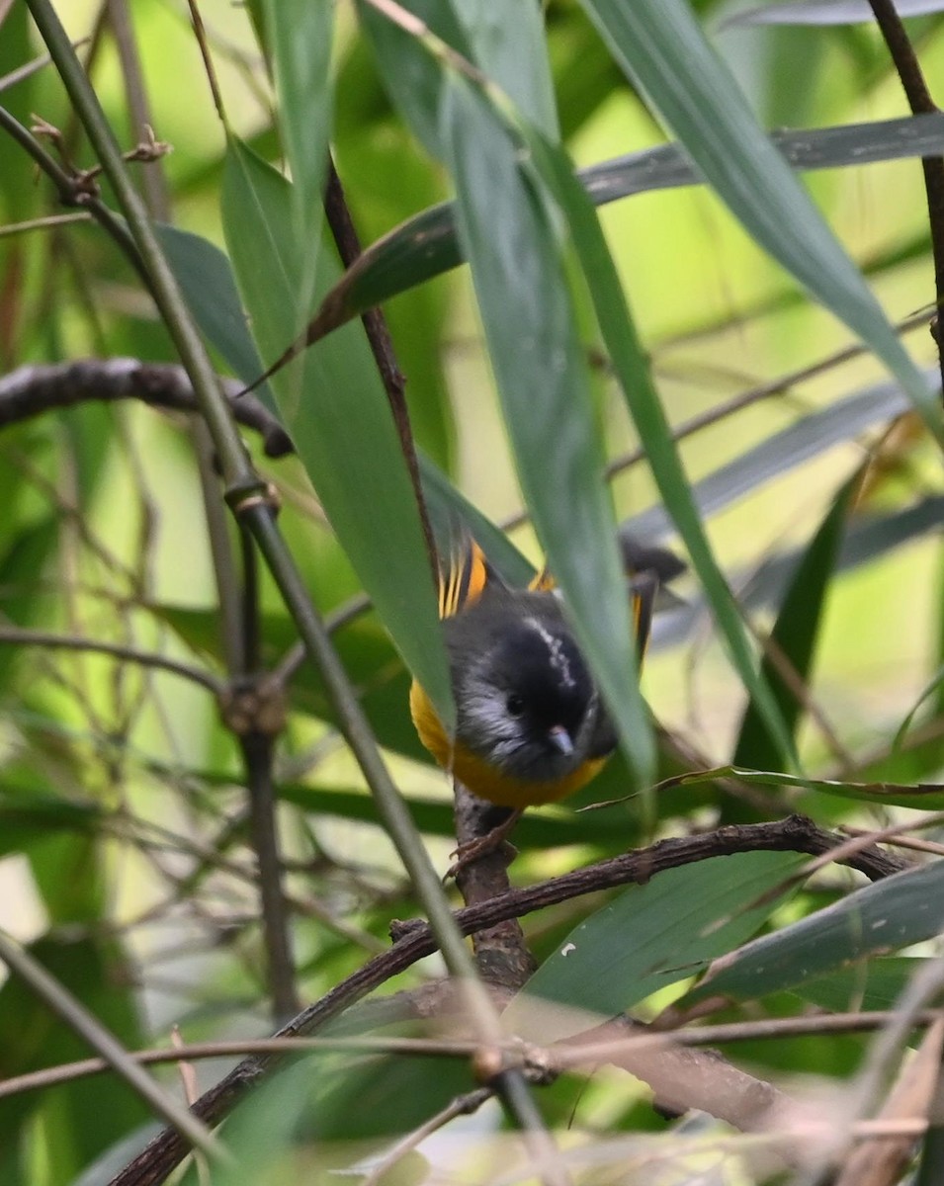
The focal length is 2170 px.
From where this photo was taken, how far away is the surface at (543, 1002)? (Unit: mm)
365 millimetres

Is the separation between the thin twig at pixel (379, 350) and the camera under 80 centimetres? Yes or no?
Yes

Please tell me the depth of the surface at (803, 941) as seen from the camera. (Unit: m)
0.360 metres

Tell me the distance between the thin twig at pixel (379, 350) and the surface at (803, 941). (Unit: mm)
138 millimetres

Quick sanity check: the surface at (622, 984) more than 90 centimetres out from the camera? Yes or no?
No

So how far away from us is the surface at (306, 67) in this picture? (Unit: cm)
33.1 centimetres

